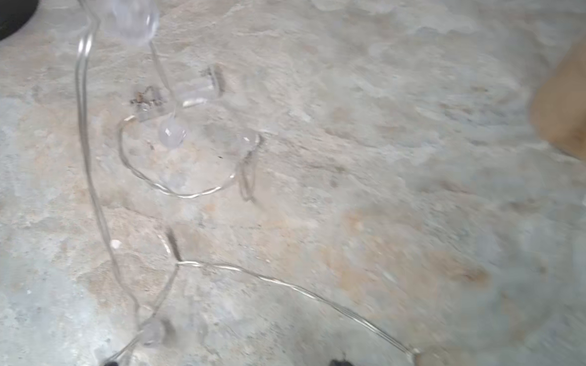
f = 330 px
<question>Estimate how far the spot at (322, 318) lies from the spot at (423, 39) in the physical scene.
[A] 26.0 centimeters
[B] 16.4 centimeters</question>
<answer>[A] 26.0 centimeters</answer>
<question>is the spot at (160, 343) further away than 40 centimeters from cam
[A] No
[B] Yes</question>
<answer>[A] No</answer>
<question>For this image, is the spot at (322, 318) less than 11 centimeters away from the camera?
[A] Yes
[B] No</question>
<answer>[B] No</answer>
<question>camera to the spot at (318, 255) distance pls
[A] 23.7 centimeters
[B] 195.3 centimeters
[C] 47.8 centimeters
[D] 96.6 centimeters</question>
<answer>[A] 23.7 centimeters</answer>
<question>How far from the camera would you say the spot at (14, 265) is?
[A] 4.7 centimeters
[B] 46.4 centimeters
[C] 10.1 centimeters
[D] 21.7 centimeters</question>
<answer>[D] 21.7 centimeters</answer>
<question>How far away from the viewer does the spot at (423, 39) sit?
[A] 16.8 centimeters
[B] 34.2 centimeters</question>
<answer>[B] 34.2 centimeters</answer>
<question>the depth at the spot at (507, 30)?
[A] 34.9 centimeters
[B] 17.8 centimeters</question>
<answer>[A] 34.9 centimeters</answer>
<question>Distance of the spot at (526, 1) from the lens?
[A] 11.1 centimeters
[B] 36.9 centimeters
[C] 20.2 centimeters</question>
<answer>[B] 36.9 centimeters</answer>
